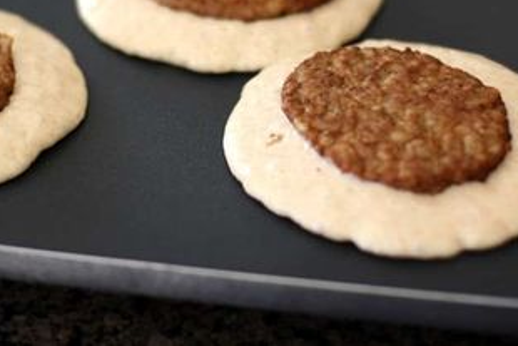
What distance separates the browned sausage patty at (398,117) from the camera? Answer in a sentence.
The camera is 0.542 metres from the browned sausage patty at (398,117).
What distance separates the round pancake at (405,211) from the camera? Answer in a sentence.
The camera is 0.515 metres from the round pancake at (405,211).
I'd like the real length of the browned sausage patty at (398,117), please. Tell me briefly.
around 0.077 metres
